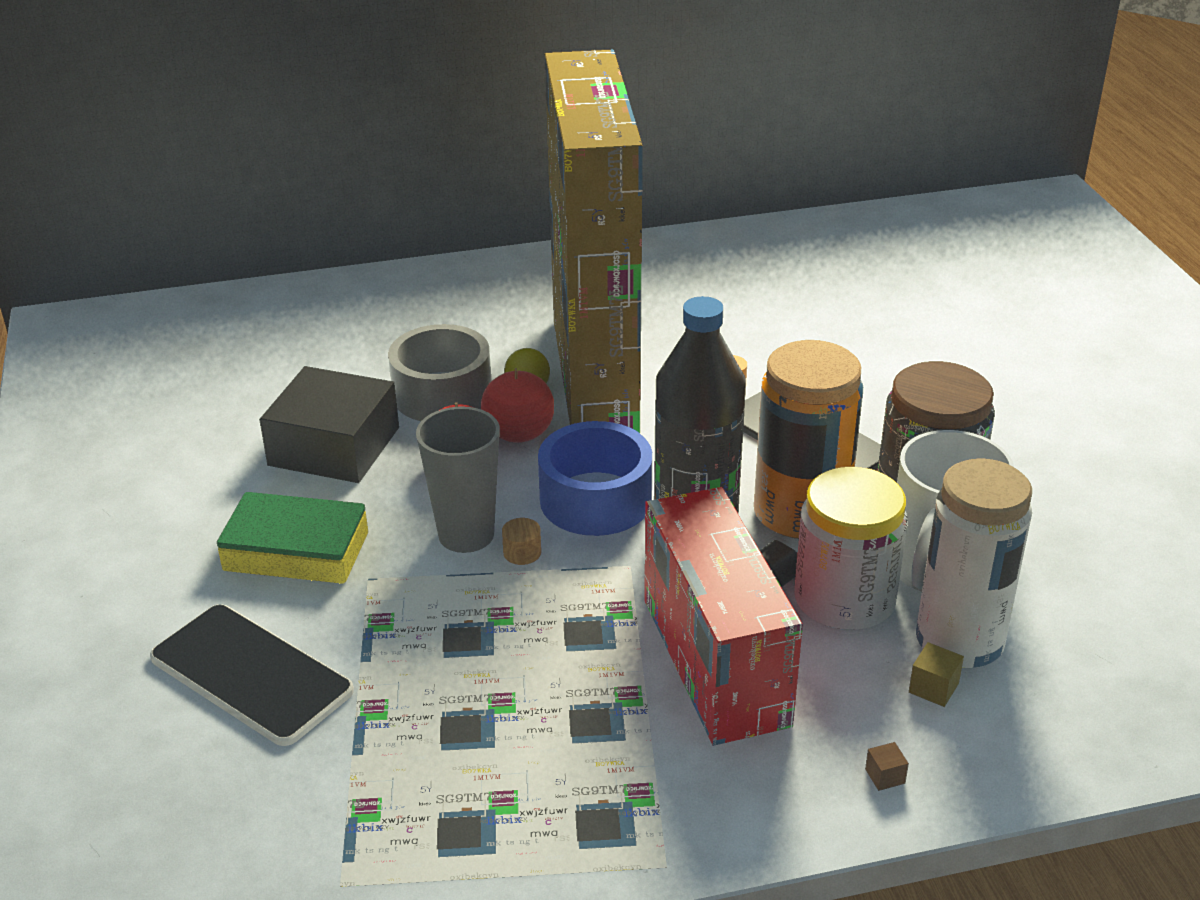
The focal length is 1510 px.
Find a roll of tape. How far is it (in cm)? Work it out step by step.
Pixel: (435, 358)
Edge pixels: (391, 379), (489, 359)
Size in pixels = √((489 − 391)² + (379 − 359)²) = 100 px
Actual size ≈ 9.0 cm
Distance = focal length × actual size / size in pixels = 1510 × 9.0 / 100 = 135.9 cm
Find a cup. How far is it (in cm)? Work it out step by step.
Pixel: (461, 474)
Edge pixels: (458, 407), (458, 551)
Size in pixels = 551 − 407 = 144 px
Actual size ≈ 11.7 cm
Distance = focal length × actual size / size in pixels = 1510 × 11.7 / 144 = 122.7 cm
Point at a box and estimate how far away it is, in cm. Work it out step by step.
Pixel: (595, 235)
Edge pixels: (592, 51), (604, 421)
Size in pixels = √((604 − 592)² + (421 − 51)²) = 370 px
Actual size ≈ 32.6 cm
Distance = focal length × actual size / size in pixels = 1510 × 32.6 / 370 = 133.0 cm
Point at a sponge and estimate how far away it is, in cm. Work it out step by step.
Pixel: (293, 537)
Edge pixels: (223, 529), (362, 544)
Size in pixels = √((362 − 223)² + (544 − 529)²) = 140 px
Actual size ≈ 11.1 cm
Distance = focal length × actual size / size in pixels = 1510 × 11.1 / 140 = 119.7 cm
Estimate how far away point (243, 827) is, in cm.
100.5
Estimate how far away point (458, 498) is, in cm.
118.8
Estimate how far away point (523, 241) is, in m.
1.642
